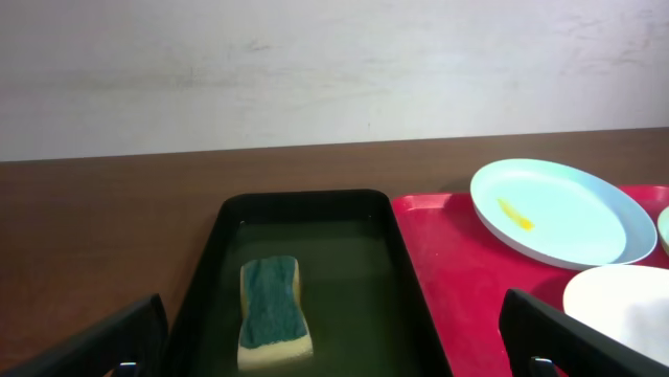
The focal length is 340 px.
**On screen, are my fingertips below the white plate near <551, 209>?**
yes

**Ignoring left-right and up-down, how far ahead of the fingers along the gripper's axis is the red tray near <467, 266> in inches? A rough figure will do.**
8

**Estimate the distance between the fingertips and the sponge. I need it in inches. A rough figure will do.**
7

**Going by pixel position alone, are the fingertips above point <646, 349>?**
yes

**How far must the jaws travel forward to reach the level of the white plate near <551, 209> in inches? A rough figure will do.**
11

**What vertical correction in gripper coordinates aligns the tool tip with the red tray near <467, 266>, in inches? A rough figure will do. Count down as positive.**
6

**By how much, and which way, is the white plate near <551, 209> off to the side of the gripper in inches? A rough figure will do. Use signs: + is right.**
10

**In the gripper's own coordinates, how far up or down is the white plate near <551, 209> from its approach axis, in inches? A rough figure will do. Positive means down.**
5

